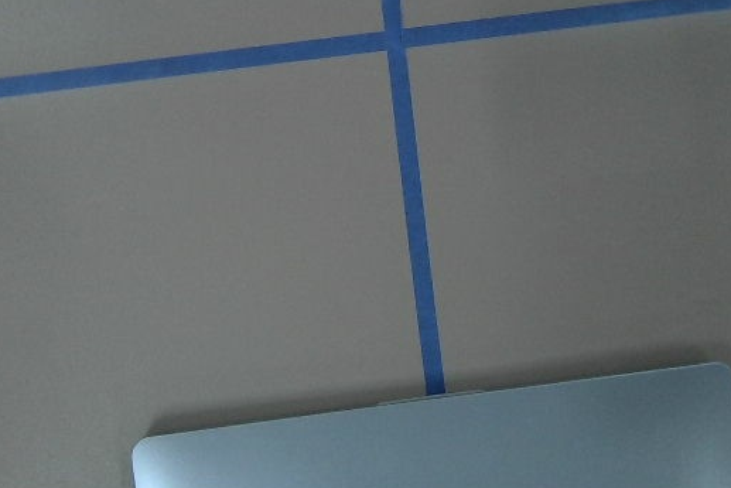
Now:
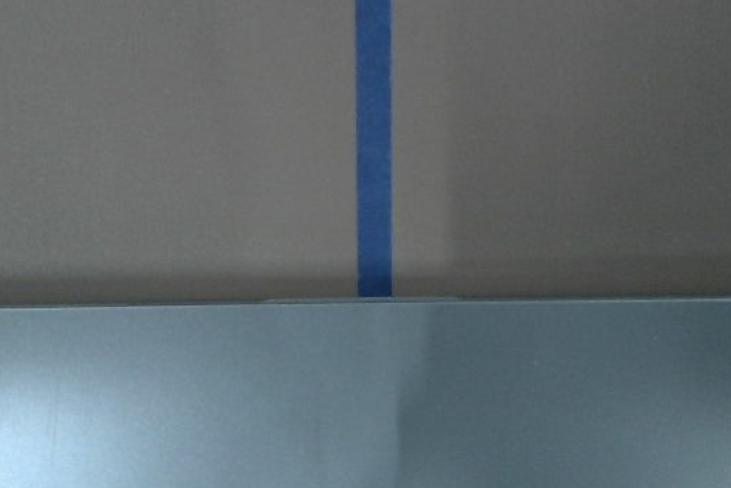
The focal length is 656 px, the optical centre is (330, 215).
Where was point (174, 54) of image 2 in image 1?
[309, 269]
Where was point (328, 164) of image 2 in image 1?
[402, 316]
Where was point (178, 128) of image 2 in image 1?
[316, 308]
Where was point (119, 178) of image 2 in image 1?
[287, 342]
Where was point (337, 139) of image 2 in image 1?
[404, 301]
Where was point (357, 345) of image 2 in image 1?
[436, 415]
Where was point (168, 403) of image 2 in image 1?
[336, 466]
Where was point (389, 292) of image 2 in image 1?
[447, 381]
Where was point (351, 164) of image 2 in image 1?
[414, 314]
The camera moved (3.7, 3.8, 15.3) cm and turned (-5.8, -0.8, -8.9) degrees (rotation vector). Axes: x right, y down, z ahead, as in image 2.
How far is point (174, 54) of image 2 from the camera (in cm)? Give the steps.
Match in image 1: (309, 269)
Lens distortion: small
Without the rotation = (309, 269) rotated by (5.8, 0.8, 8.9) degrees = (315, 200)
Shift in y = 200 - 54 = 146 px
Pixels from centre = 200 - 215 = -15 px
Depth = (focal length * move down - pixels from centre * move ahead) / shift = (656 * 3.8 - (-15) * 15.3) / 146 = (2492.8 - (-229.5)) / 146 = 2722.3 / 146 = 18.6 cm
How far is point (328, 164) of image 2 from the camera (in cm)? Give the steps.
Match in image 1: (402, 316)
Lens distortion: small
Without the rotation = (402, 316) rotated by (5.8, 0.8, 8.9) degrees = (399, 260)
Shift in y = 260 - 164 = 96 px
Pixels from centre = 260 - 215 = 45 px
Depth = (focal length * move down - pixels from centre * move ahead) / shift = (656 * 3.8 - 45 * 15.3) / 96 = (2492.8 - 688.5) / 96 = 1804.3 / 96 = 18.8 cm
